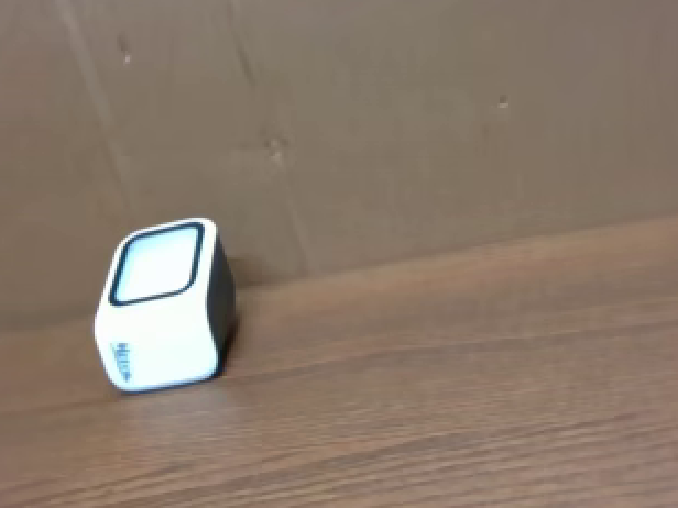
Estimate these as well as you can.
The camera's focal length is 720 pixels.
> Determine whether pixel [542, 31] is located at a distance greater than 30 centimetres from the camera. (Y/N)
Y
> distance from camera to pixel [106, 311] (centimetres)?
53.0 centimetres
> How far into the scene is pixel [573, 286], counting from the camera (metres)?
0.519 metres
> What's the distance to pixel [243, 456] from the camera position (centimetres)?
42.7 centimetres
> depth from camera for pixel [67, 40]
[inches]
24.2 inches
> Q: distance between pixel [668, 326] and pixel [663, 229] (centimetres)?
14.7 centimetres
